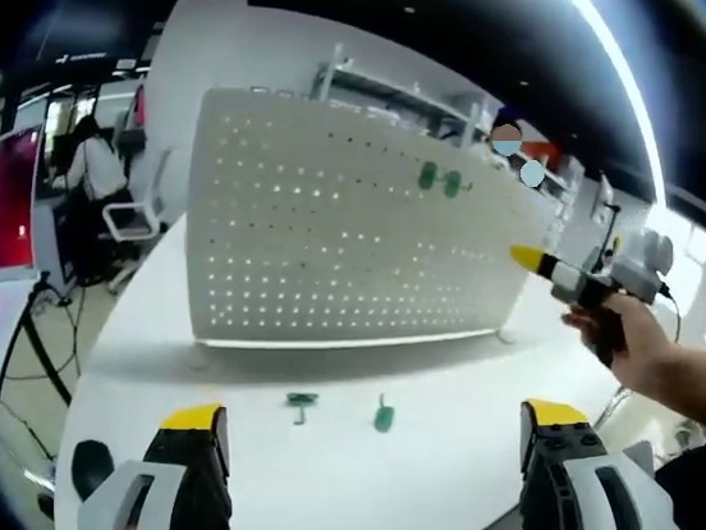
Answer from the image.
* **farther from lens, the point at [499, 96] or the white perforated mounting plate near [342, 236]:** The point at [499, 96].
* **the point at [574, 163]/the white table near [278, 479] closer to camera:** The white table near [278, 479].
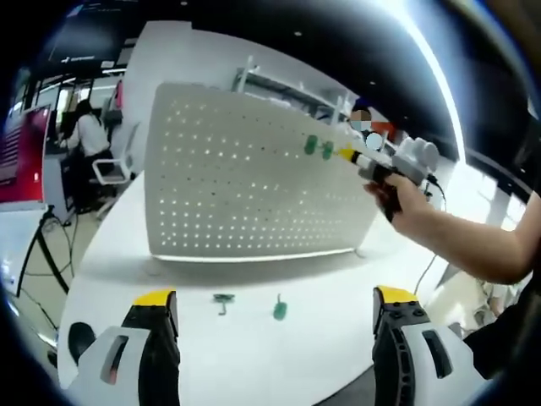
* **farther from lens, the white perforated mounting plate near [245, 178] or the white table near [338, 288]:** The white table.
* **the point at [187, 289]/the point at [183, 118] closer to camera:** The point at [183, 118].
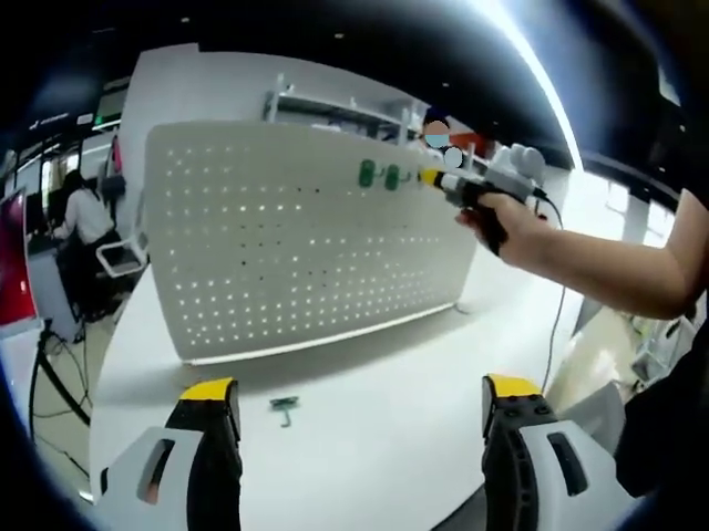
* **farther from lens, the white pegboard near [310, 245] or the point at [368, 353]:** The point at [368, 353].
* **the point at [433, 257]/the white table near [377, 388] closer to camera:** The white table near [377, 388].
